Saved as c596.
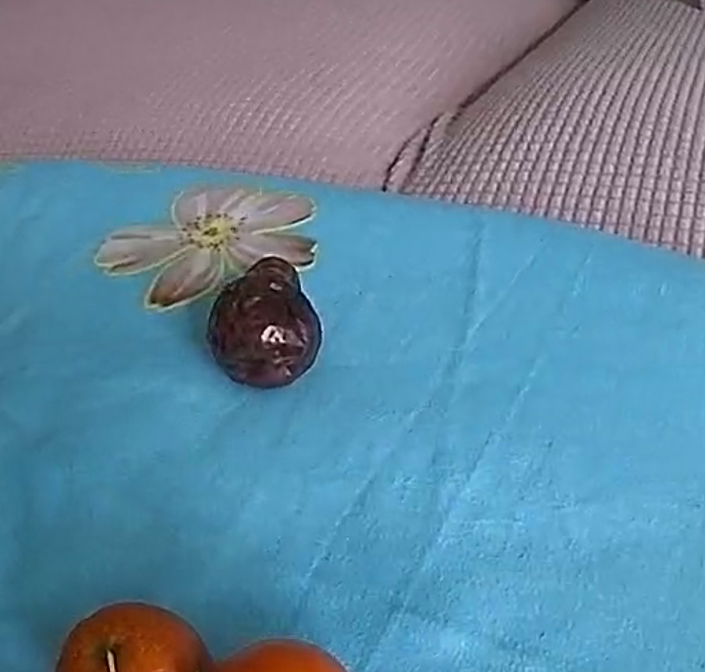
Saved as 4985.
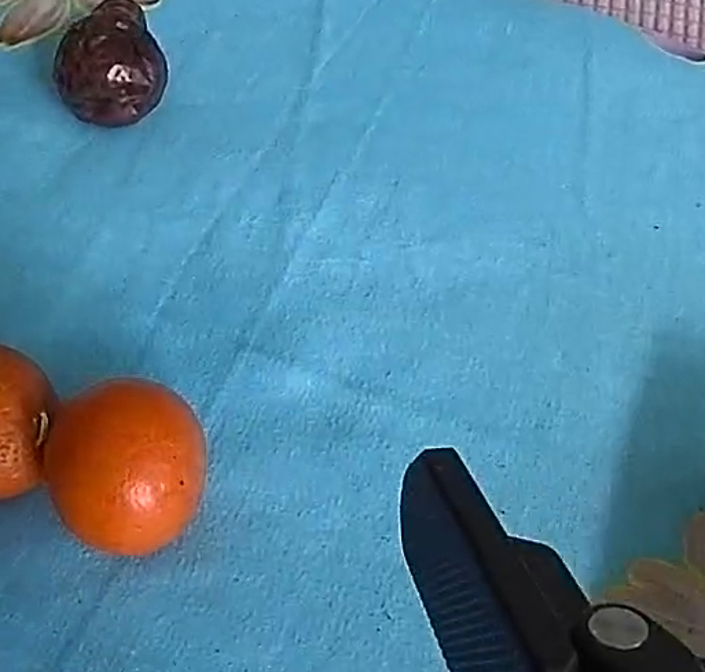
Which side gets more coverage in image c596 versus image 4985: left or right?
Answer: left
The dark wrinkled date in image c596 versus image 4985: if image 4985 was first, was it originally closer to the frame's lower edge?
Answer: no
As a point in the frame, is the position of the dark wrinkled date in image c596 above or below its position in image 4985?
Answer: below
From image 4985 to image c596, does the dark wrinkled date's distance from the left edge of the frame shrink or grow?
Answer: grow
